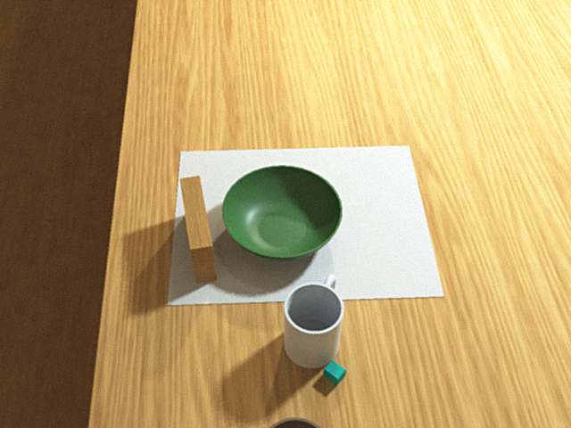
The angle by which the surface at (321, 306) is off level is 90 degrees.
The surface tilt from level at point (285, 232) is 0 degrees.
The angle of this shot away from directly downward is 40 degrees.
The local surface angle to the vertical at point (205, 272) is 0 degrees.
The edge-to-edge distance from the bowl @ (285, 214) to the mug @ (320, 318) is 0.051 m.
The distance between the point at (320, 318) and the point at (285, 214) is 0.192 m.
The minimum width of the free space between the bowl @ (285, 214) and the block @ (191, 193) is 0.022 m.
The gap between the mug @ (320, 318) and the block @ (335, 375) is 0.005 m.
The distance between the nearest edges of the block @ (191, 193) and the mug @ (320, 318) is 0.128 m.
